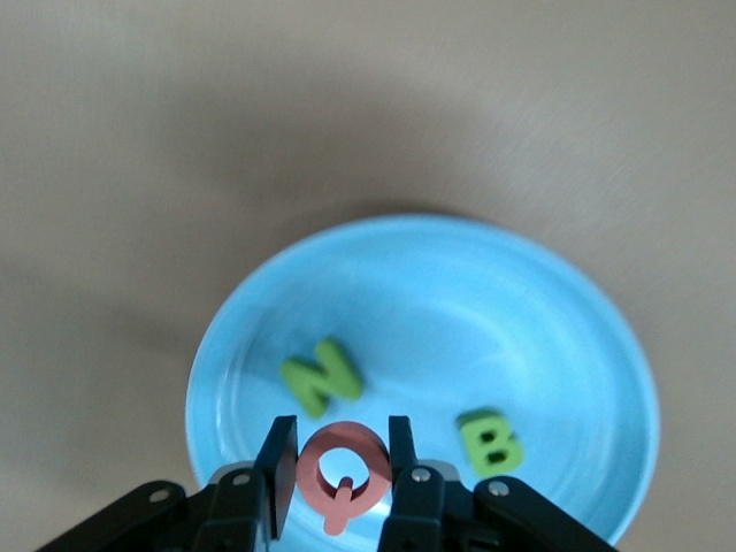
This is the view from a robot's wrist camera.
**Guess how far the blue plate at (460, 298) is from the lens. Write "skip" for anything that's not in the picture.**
183 mm.

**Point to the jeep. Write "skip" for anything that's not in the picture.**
skip

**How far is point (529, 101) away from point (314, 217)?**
97 mm.

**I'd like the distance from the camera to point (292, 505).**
213 mm.

